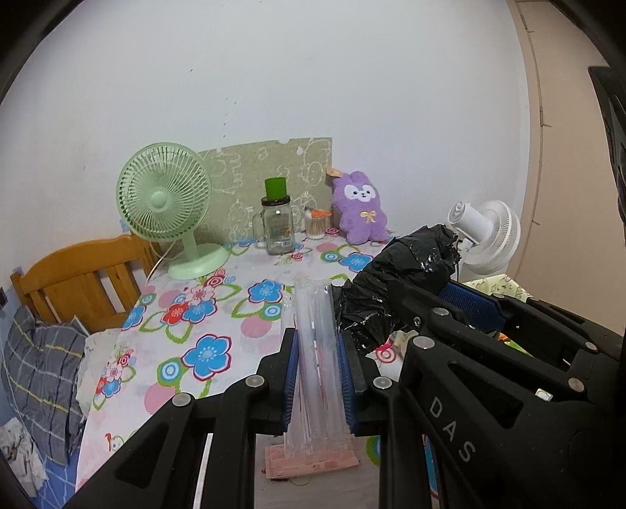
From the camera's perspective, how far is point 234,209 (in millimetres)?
662

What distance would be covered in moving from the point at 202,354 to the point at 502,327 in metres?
0.376

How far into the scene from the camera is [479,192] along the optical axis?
82.9cm

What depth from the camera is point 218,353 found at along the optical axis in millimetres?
337

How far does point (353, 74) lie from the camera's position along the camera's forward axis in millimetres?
527

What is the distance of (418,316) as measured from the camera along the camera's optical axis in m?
0.096

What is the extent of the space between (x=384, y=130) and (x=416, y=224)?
0.371m

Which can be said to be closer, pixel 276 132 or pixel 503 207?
pixel 276 132

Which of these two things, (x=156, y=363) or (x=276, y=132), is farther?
(x=276, y=132)

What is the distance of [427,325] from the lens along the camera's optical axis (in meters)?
0.083

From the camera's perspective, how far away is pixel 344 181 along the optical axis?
2.143 feet

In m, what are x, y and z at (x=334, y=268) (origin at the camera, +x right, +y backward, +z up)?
(0.042, -0.539, 0.013)

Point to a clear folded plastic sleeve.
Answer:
(315, 352)

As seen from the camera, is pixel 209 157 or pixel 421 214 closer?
pixel 209 157

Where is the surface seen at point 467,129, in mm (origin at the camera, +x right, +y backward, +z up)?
(592, -672, 563)

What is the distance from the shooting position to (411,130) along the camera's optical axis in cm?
65.2

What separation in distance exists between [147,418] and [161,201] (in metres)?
0.382

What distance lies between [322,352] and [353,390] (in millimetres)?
40
